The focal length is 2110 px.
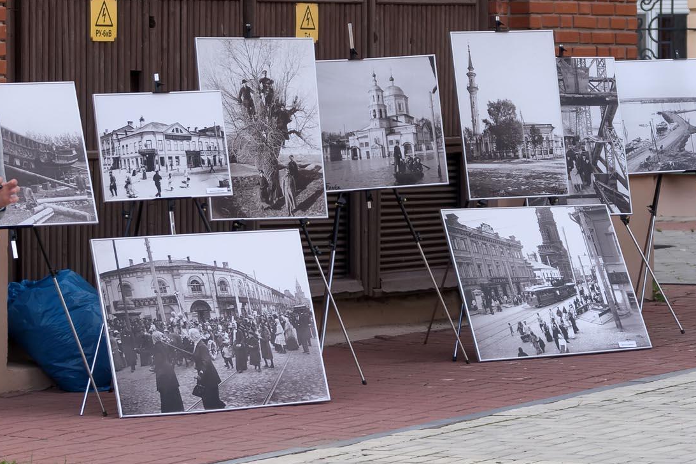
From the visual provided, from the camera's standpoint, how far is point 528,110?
1272 cm

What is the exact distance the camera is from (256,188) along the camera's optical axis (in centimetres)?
1147

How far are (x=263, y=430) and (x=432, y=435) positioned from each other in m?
0.82

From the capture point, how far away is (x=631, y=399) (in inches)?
417

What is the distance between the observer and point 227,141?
1135 cm

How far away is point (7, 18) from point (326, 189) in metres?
2.06

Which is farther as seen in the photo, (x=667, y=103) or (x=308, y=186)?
(x=667, y=103)

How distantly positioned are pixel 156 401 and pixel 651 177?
596 centimetres

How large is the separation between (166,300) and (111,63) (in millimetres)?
1870

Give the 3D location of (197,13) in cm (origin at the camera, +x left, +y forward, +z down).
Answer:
(87, 1227, -127)

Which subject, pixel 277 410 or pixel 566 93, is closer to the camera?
pixel 277 410

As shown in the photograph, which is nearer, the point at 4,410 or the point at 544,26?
the point at 4,410

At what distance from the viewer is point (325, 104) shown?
39.8ft

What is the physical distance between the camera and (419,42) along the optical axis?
13.7 metres

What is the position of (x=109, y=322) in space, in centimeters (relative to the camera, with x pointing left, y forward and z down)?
(117, 1034, 45)

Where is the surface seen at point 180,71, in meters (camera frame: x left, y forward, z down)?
(0.97, 12.15, -0.93)

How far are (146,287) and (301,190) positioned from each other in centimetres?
145

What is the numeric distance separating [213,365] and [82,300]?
0.94 meters

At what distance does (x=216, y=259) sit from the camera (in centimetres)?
1071

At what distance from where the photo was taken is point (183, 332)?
10.5 m

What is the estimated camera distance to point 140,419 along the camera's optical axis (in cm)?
1028
